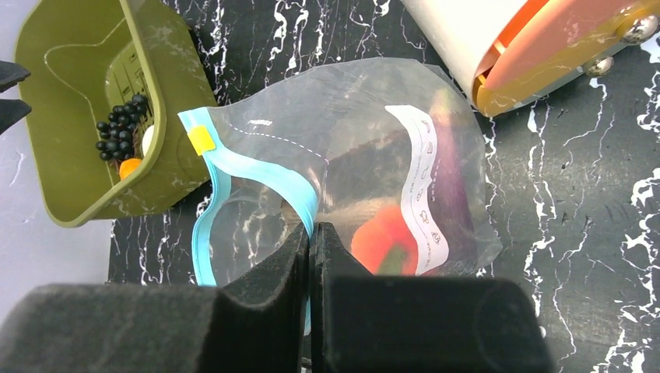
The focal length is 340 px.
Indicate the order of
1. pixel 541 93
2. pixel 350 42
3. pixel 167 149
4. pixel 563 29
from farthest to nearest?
pixel 350 42 > pixel 167 149 > pixel 541 93 > pixel 563 29

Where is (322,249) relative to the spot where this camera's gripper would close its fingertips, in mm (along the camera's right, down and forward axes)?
(6, 2, -41)

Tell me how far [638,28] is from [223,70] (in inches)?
21.49

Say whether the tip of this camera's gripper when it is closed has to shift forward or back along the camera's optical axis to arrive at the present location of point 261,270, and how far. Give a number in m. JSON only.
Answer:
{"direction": "back", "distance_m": 0.057}

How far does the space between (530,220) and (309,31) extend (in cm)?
40.7

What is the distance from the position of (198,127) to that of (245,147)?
0.094 ft

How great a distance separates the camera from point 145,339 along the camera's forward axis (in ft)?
0.10

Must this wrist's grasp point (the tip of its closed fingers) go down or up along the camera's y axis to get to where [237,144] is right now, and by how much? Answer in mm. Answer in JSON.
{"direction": "up", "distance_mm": 41}

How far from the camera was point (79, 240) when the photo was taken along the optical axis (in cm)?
69.0

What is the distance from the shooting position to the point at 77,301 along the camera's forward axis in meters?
0.03

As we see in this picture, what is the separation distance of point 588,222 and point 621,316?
98 mm

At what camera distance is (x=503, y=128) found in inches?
15.68

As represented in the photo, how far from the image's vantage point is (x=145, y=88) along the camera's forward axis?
25.27 inches

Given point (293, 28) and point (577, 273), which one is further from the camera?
point (293, 28)

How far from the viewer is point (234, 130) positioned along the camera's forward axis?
18.5 cm

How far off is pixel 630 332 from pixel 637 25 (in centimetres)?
29.3

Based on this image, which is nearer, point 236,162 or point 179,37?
point 236,162

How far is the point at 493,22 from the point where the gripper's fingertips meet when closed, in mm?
176

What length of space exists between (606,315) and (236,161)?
405 millimetres

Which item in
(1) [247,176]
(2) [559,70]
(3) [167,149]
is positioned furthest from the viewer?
(3) [167,149]

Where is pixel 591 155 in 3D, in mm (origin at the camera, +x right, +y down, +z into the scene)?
(281, -38, 360)

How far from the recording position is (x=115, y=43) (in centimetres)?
64.9

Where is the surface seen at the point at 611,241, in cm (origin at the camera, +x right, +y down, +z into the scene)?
(29.4, 5.4, 34.9)

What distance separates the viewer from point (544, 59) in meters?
0.23

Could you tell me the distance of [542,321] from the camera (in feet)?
0.10

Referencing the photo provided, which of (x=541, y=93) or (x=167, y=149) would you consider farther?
(x=167, y=149)

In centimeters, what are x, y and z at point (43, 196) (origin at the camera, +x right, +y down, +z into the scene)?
(-43.3, 0.9, 50.5)
